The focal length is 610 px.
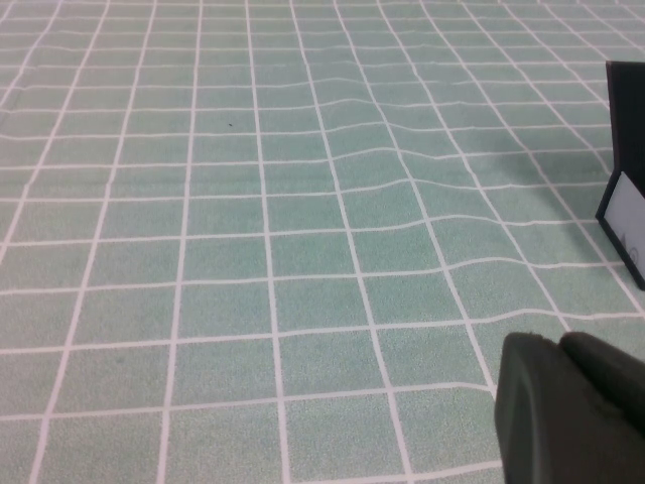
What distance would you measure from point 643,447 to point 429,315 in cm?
23.7

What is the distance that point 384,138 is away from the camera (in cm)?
44.2

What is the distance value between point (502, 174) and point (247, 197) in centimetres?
17.0

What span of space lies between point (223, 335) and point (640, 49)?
0.485m

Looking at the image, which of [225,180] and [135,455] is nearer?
[135,455]

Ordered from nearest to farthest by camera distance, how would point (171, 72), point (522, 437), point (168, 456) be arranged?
point (522, 437) < point (168, 456) < point (171, 72)

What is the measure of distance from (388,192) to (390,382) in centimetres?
15.0

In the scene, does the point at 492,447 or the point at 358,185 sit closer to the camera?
the point at 492,447

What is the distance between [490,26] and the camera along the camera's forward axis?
0.598 metres

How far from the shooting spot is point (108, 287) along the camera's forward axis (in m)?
0.323

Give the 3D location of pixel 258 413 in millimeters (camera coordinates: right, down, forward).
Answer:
(-26, 72, 267)

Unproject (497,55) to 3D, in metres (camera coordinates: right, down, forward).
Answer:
(0.160, -0.174, 0.549)

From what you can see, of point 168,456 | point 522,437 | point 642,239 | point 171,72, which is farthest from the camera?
point 171,72

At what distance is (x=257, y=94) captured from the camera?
49.1cm

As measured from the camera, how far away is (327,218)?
1.217 ft

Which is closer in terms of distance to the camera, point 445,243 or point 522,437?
point 522,437

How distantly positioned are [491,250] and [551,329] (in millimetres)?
61

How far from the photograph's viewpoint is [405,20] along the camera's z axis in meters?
0.608

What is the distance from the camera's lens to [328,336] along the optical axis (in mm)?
300

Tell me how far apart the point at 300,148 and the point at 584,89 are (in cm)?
24.8

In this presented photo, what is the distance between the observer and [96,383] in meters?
0.277

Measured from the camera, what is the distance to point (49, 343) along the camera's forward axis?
11.57 inches

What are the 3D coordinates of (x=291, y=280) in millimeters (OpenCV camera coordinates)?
(-15, 17, 329)
